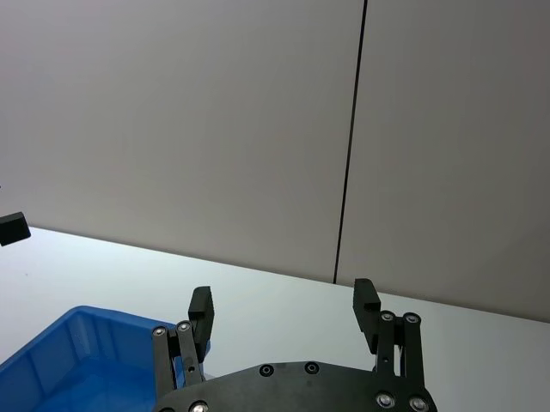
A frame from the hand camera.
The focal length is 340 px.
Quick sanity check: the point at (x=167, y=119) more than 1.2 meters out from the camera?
nope
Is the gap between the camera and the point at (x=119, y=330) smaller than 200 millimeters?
nope
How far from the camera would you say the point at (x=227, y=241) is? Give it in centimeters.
about 61.6 centimeters
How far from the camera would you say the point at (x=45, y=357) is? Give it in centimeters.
about 35.3 centimeters
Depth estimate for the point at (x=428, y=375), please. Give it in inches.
about 15.8 inches
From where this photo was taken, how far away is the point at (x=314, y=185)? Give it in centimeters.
about 52.7 centimeters
